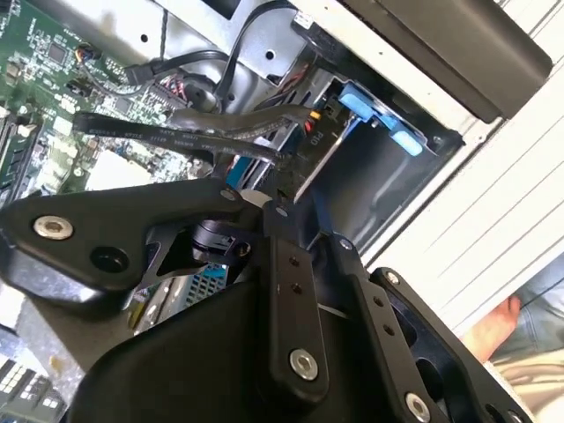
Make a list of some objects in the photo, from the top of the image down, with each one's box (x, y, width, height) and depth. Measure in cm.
black cable: [214, 0, 83, 100]; 21.5 cm
green circuit board: [0, 0, 166, 206]; 28.2 cm
black cable: [150, 49, 79, 29]; 26.2 cm
black cable: [253, 56, 65, 55]; 21.8 cm
black cable: [78, 61, 75, 37]; 28.0 cm
black cable: [178, 71, 38, 21]; 27.8 cm
blue plastic latch: [339, 83, 86, 74]; 15.8 cm

